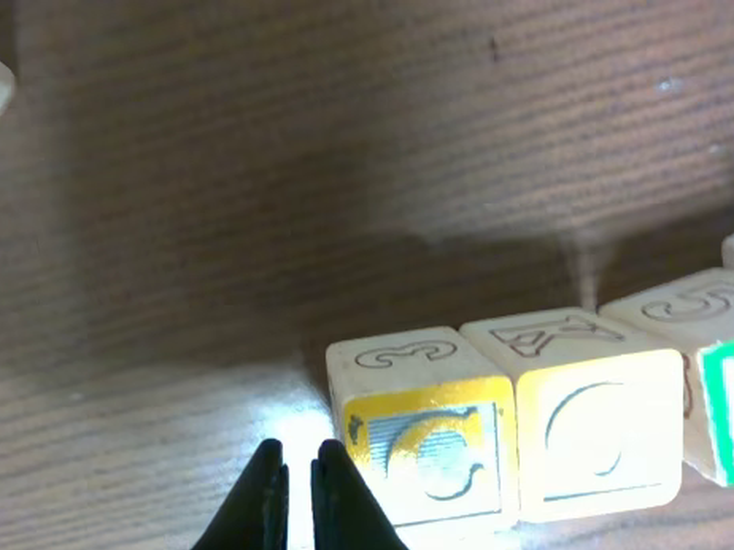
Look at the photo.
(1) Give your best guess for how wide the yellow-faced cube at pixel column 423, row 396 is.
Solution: Roughly 2.9 centimeters.
